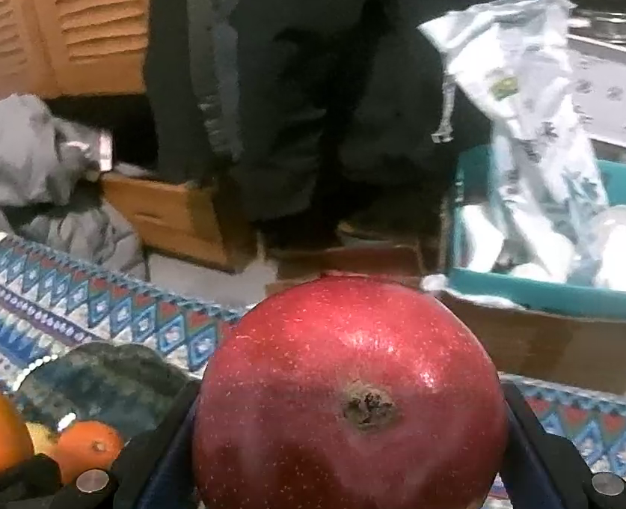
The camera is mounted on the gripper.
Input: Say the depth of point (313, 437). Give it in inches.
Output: 2.8 inches
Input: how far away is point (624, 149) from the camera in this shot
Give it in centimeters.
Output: 60.8 centimeters
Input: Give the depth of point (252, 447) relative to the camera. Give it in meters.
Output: 0.074 meters
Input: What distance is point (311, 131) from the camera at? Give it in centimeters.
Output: 58.9 centimeters
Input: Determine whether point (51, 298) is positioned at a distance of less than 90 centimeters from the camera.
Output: yes
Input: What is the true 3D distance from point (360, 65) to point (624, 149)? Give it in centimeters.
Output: 44.4 centimeters
